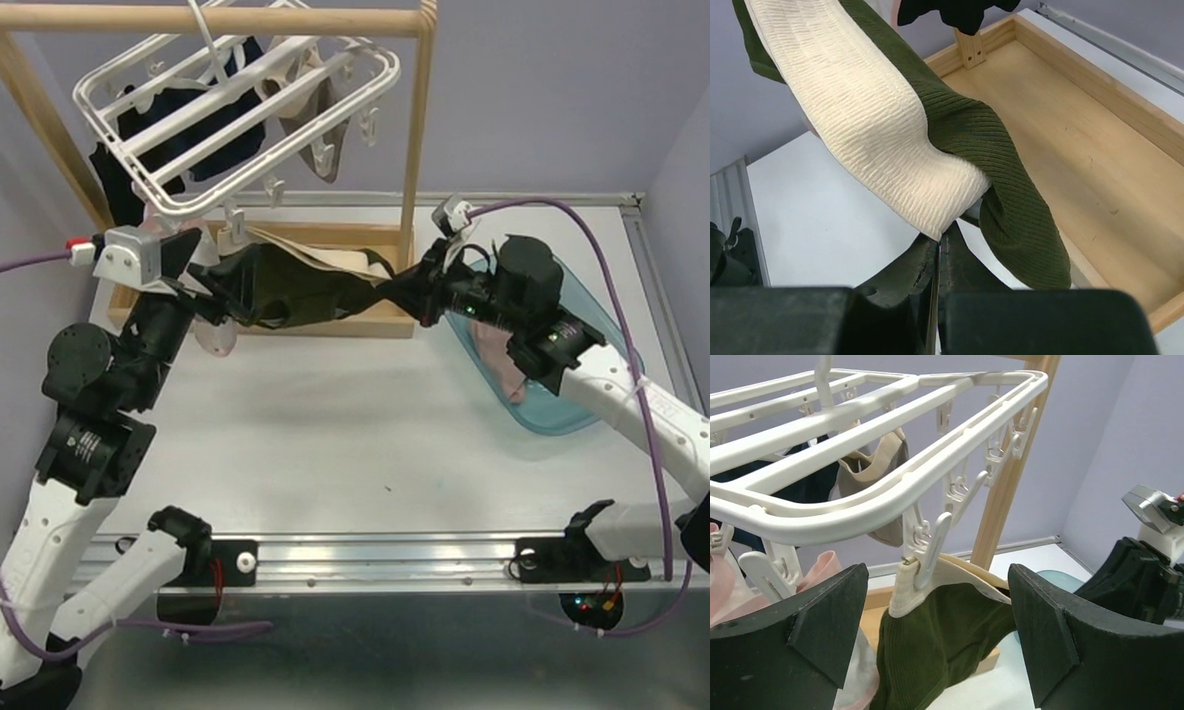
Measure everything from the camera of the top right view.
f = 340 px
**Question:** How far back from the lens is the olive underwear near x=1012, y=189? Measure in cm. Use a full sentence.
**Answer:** The olive underwear near x=1012, y=189 appears at a camera distance of 13.4cm.

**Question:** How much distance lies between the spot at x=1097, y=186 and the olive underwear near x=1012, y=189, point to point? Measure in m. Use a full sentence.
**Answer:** The distance separating the spot at x=1097, y=186 and the olive underwear near x=1012, y=189 is roughly 0.386m.

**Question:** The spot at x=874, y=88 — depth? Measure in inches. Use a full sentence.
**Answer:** The spot at x=874, y=88 is at a depth of 5.0in.

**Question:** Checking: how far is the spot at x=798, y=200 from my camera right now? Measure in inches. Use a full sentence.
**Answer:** The camera sees the spot at x=798, y=200 at a depth of 23.7in.

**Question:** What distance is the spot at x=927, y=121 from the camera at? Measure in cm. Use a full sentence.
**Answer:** In camera coordinates, the spot at x=927, y=121 has a depth of 13.1cm.

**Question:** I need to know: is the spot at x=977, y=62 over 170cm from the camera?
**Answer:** No

